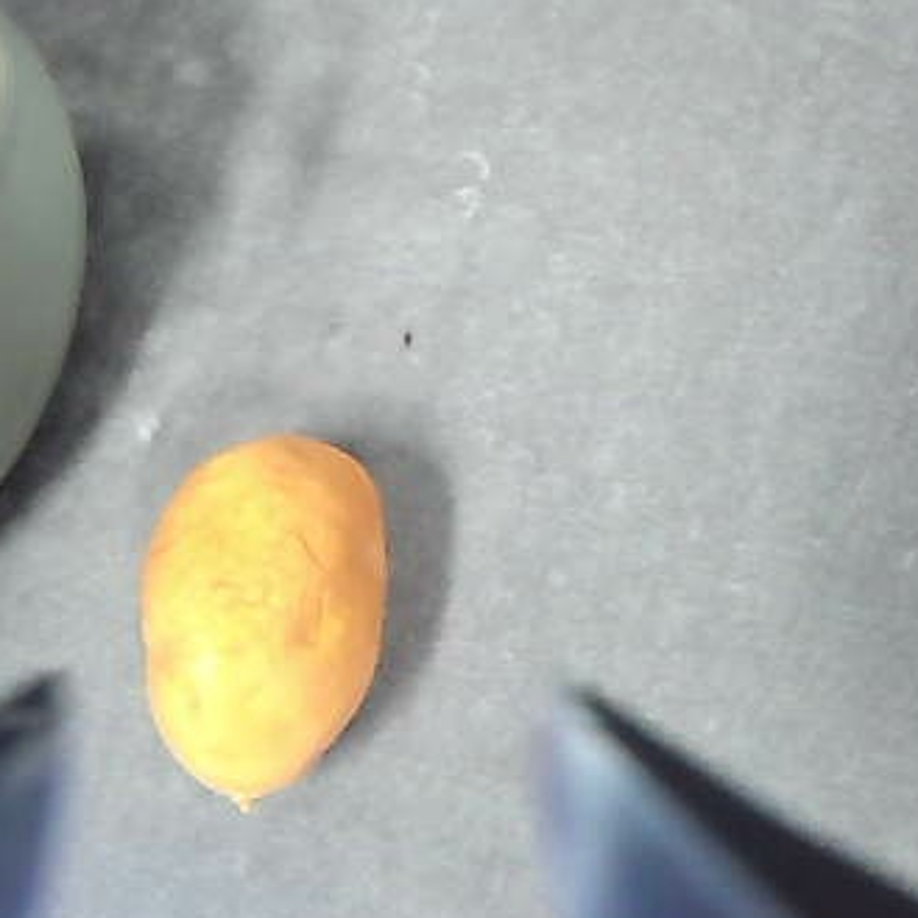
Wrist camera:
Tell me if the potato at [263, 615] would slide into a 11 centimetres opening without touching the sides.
Yes
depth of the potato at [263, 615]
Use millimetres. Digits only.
301
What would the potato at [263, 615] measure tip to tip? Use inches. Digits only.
3.5
